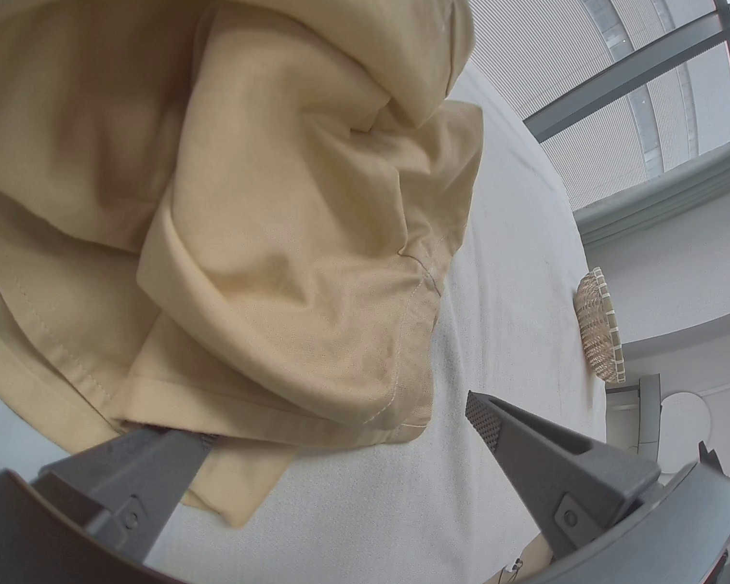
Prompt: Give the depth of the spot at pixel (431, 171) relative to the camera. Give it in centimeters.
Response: 12.7 cm

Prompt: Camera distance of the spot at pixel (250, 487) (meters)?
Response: 0.084 m

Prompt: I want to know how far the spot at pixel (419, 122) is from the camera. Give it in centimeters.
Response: 10.0 cm

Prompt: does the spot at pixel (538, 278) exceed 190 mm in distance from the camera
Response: Yes

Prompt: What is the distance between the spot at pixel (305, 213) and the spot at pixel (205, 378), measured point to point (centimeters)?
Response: 6.7 cm

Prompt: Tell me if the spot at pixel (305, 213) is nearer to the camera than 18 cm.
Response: Yes

